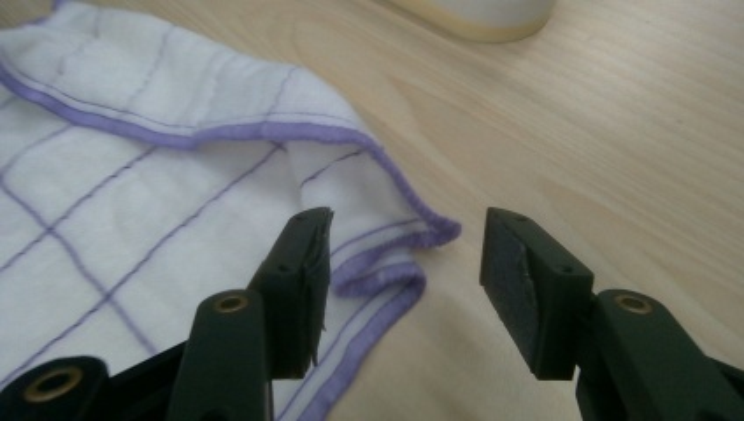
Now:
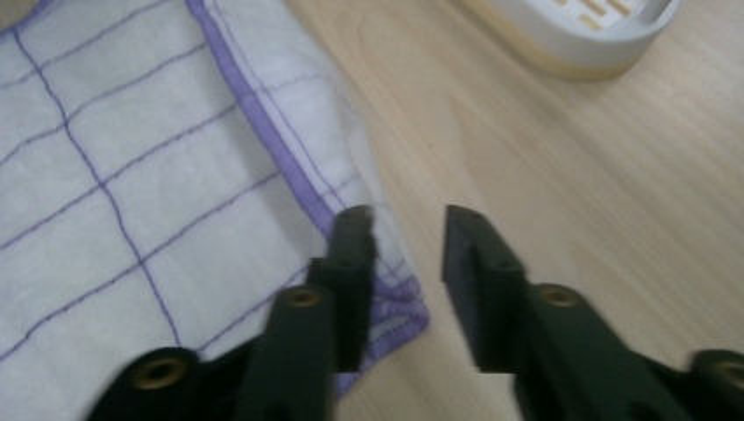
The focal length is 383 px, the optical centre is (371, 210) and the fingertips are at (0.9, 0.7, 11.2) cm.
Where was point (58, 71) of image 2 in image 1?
out of view
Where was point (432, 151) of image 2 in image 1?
[388, 128]
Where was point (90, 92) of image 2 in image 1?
[22, 141]
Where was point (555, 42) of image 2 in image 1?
[474, 10]
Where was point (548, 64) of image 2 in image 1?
[473, 31]
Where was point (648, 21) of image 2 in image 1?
out of view
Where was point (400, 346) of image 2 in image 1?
[402, 315]
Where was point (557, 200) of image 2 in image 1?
[514, 145]
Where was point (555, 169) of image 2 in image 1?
[505, 119]
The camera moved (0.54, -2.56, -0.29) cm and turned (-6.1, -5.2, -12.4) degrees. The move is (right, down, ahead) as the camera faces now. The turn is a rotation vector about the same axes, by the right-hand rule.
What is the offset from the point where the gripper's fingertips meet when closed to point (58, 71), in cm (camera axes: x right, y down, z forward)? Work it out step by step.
In image 1: out of view, so can't triangulate
Estimated depth ≈ 20.2 cm
Right of the camera ≈ -16.7 cm
Down from the camera ≈ -7.4 cm
Offset = (right, down, depth) − fingertips = (-16.7, -7.4, 20.2) − (0.9, 0.7, 11.2) = (-17.6, -8.1, 9.0) cm
Between the fingers? no
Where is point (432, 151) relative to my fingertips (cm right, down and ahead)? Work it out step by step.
In image 1: (388, 128)
Lens distortion: small
Without the rotation = (388, 128) rotated by (6.1, 5.2, 12.4) degrees = (446, 93)
Shift in y = 93 − 151 = -58 px
Pixels from centre = 93 − 210 = -117 px
Depth = (focal length × move down − pixels from centre × move ahead) / shift = (383 × (-2.56) − (-117) × (-0.29)) / (-58) = (-980.48 − 33.93) / (-58) = -1014.41 / (-58) = 17.5 cm
Right of the camera = (x − centre x) × depth / focal length = (432 − 371) × 17.5 / 383 = 2.8 cm
Down from the camera = (y − centre y) × depth / focal length = (151 − 210) × 17.5 / 383 = -2.7 cm
Offset = (right, down, depth) − fingertips = (2.8, -2.7, 17.5) − (0.9, 0.7, 11.2) = (1.9, -3.4, 6.3) cm
Between the fingers? no
